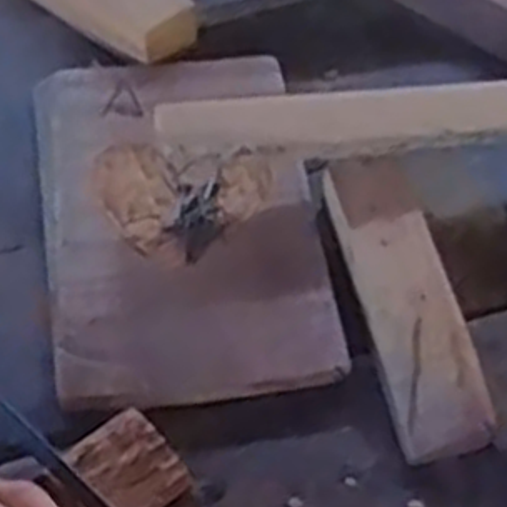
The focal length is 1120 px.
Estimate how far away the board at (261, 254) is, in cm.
62.3
